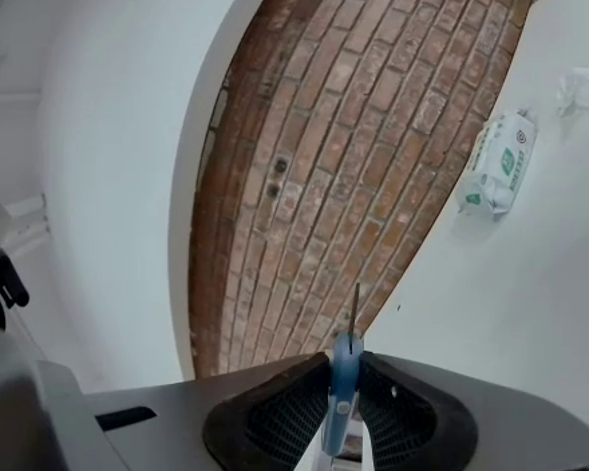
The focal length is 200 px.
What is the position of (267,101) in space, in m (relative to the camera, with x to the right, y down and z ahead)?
(-0.084, -0.351, 0.497)

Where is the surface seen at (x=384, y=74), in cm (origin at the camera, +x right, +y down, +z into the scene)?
(19.2, -39.5, 38.8)

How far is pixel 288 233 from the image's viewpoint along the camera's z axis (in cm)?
58.6

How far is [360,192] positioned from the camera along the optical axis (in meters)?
0.489

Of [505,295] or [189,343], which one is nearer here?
[505,295]

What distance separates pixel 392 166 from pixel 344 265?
0.299 metres

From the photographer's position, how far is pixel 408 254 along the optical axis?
48.9 cm

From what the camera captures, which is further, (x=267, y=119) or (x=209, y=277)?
(x=209, y=277)

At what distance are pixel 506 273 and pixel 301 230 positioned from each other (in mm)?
477

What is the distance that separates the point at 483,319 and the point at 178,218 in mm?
714

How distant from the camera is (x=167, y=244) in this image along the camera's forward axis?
0.565 m

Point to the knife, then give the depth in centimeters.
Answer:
[340,388], 8.7 centimeters

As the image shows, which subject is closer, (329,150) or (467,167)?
(467,167)

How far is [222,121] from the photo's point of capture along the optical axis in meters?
0.549

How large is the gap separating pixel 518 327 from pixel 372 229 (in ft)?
1.328

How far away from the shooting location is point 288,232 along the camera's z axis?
23.01 inches

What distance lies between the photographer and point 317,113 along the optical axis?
0.467 meters

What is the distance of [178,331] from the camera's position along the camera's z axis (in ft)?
2.434
